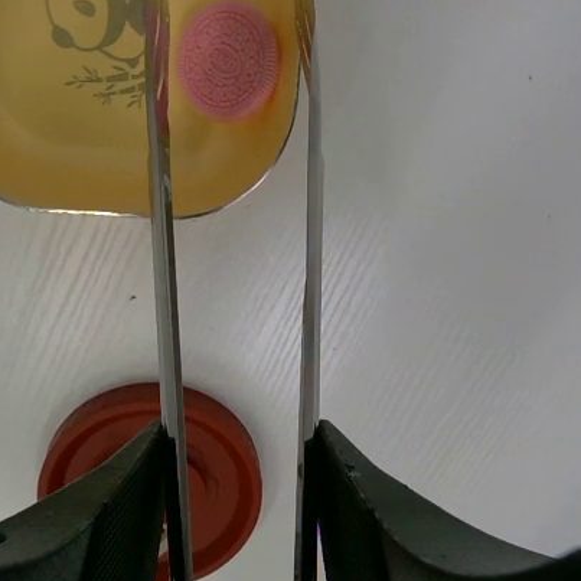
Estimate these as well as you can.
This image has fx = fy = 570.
fingertip plane to the red lid located at (225, 477)	5.9 cm
fingertips to the yellow dish located at (26, 85)	17.9 cm
fingertip-to-red lid located at (225, 477) lateral offset	Left by 1.0 cm
